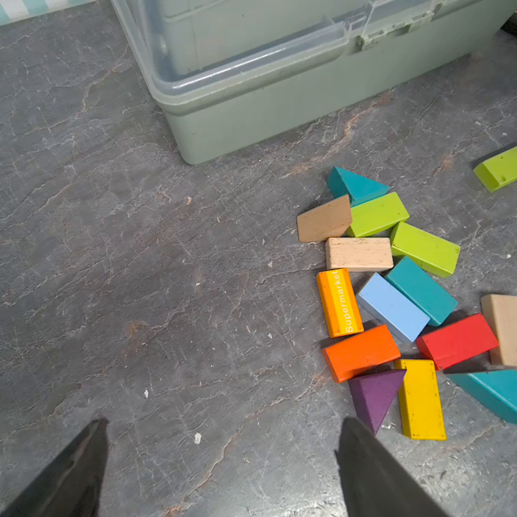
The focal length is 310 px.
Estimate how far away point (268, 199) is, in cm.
34.1
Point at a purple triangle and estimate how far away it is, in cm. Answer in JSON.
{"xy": [372, 389], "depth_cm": 25.3}
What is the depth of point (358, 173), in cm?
34.6
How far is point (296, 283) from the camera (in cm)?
31.2
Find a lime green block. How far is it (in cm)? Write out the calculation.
Pixel: (430, 250)
Opposite edges: (417, 264), (431, 234)
Span in pixels = √((431 − 417)² + (264 − 234)²) = 33 px
Actual span ≈ 3.3 cm
Depth = focal length × actual span ÷ span in pixels = 310 × 3.3 ÷ 33 = 31.0 cm
